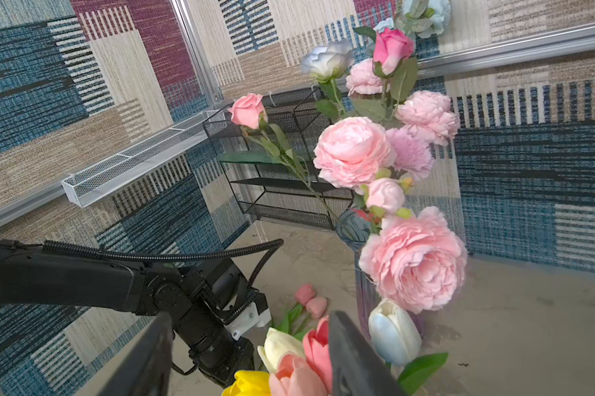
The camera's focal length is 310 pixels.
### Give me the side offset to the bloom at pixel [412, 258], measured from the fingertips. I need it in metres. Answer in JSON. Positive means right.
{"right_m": 0.115}

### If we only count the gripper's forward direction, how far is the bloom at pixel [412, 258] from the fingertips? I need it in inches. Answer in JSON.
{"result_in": 4.3}

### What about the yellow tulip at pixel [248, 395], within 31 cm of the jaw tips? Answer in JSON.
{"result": true}

